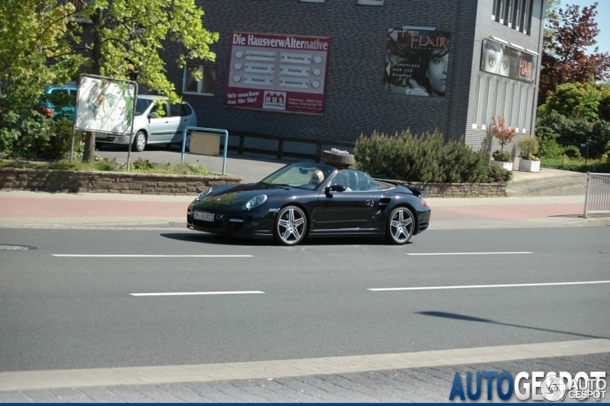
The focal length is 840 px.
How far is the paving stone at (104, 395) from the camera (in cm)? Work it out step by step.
Edges: (80, 400), (128, 400)
Real span ≈ 31.1 cm
Span in pixels = 128 − 80 = 48 px
Depth = focal length × real span / span in pixels = 840 × 31.1 / 48 = 544.2 cm
